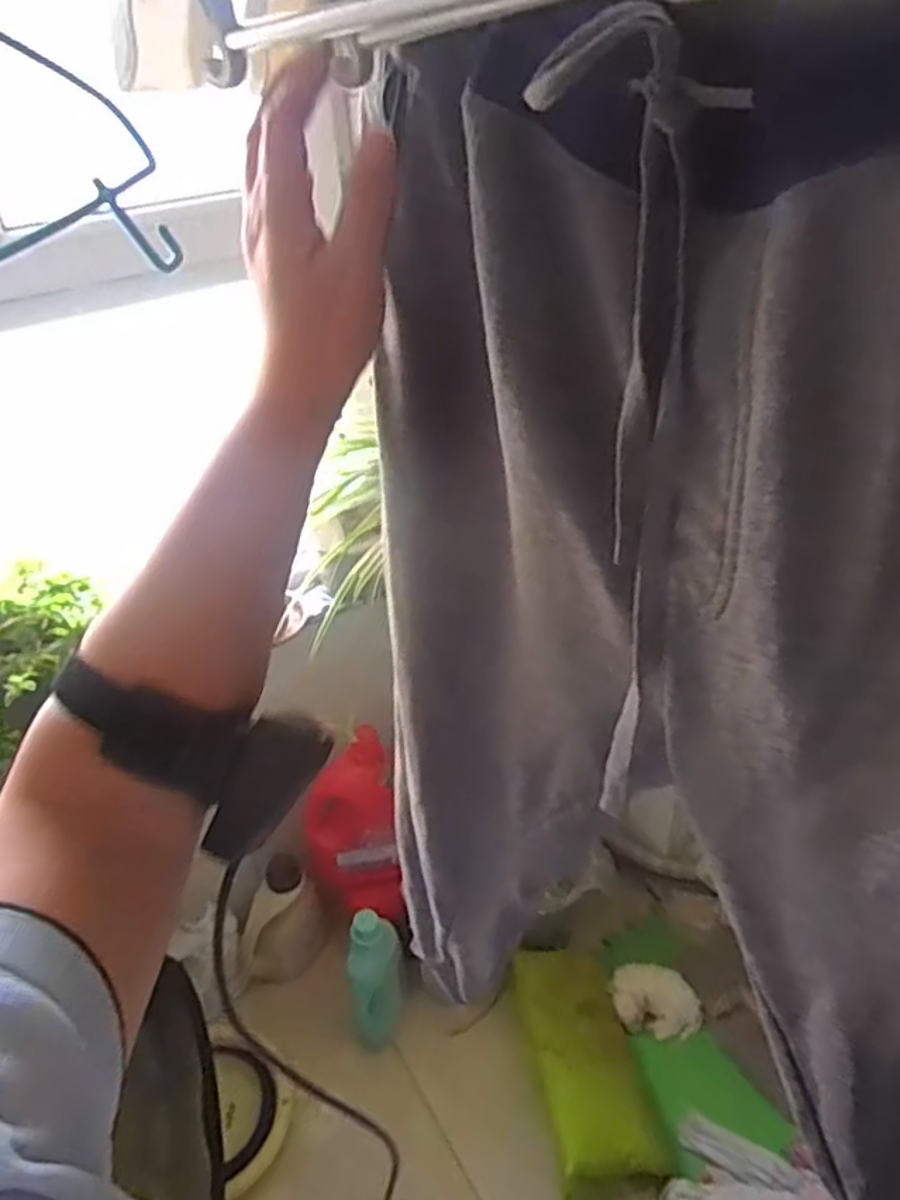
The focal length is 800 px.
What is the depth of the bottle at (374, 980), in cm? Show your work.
Edge pixels: (373, 911), (372, 1050)
Actual size ≈ 25.7 cm
Size in the image = √((373 − 372)² + (1050 − 911)²) = 139 px
Depth = focal length × actual size ÷ size in the image = 800 × 25.7 ÷ 139 = 147.9 cm
